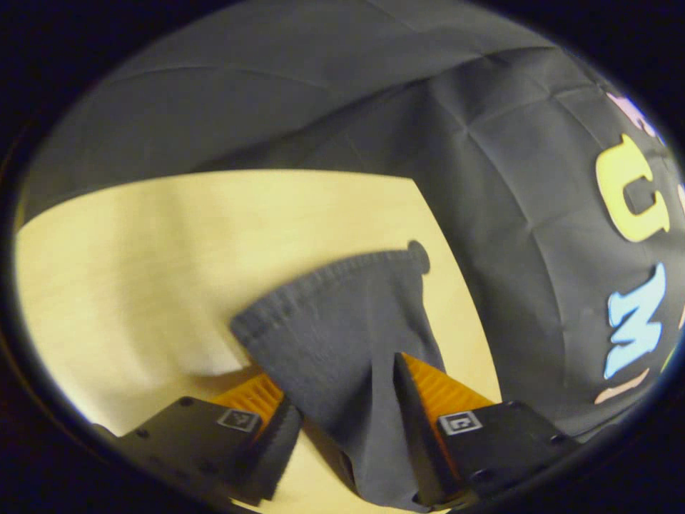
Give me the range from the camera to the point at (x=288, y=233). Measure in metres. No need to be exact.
Roughly 0.20 m
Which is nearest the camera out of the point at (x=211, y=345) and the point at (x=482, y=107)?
The point at (x=211, y=345)
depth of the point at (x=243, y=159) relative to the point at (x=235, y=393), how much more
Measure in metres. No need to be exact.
Roughly 0.73 m
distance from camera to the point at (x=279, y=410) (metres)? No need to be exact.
Roughly 0.07 m
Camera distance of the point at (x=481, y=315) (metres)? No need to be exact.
Roughly 0.57 m
